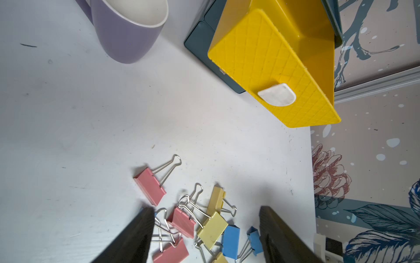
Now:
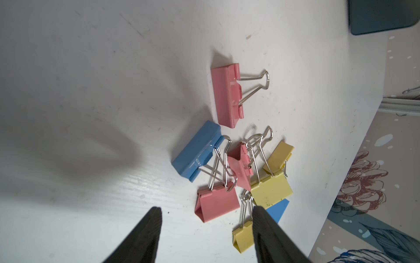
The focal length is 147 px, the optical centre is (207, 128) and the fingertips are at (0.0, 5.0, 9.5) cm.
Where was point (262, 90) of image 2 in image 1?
[177, 166]
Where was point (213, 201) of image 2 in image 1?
[165, 258]
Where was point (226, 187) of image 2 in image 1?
[174, 244]
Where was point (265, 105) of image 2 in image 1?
[186, 172]
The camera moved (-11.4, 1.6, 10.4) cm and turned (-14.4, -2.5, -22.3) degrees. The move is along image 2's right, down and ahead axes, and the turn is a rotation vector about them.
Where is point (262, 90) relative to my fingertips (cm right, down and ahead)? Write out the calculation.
In image 1: (177, 166)
Lens distortion: small
Without the rotation = (177, 166) rotated by (14.4, 2.5, 22.3) degrees = (179, 117)
Shift in x = 179 − 262 = -83 px
Pixels from centre = 179 − 207 = -28 px
Depth = (focal length × move right − pixels from centre × move ahead) ÷ shift = (147 × (-11.4) − (-28) × 10.4) ÷ (-83) = (-1675.8 − (-291.2)) ÷ (-83) = -1384.6 ÷ (-83) = 16.7 cm
Right of the camera ≈ 6.2 cm
Down from the camera ≈ -4.0 cm
Offset = (right, down, depth) − fingertips = (6.2, -4.0, 16.7) − (0.0, 5.0, 9.5) = (6.2, -9.0, 7.2) cm
Between the fingers? no
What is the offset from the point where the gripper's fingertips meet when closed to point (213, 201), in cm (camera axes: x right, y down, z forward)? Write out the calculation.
In image 1: (165, 258)
Lens distortion: small
Without the rotation = (165, 258) rotated by (14.4, 2.5, 22.3) degrees = (145, 183)
Shift in x = 145 − 213 = -68 px
Pixels from centre = 145 − 207 = -62 px
Depth = (focal length × move right − pixels from centre × move ahead) ÷ shift = (147 × (-11.4) − (-62) × 10.4) ÷ (-68) = (-1675.8 − (-644.8)) ÷ (-68) = -1031 ÷ (-68) = 15.2 cm
Right of the camera ≈ 0.6 cm
Down from the camera ≈ 7.0 cm
Offset = (right, down, depth) − fingertips = (0.6, 7.0, 15.2) − (0.0, 5.0, 9.5) = (0.6, 2.0, 5.7) cm
Between the fingers? no
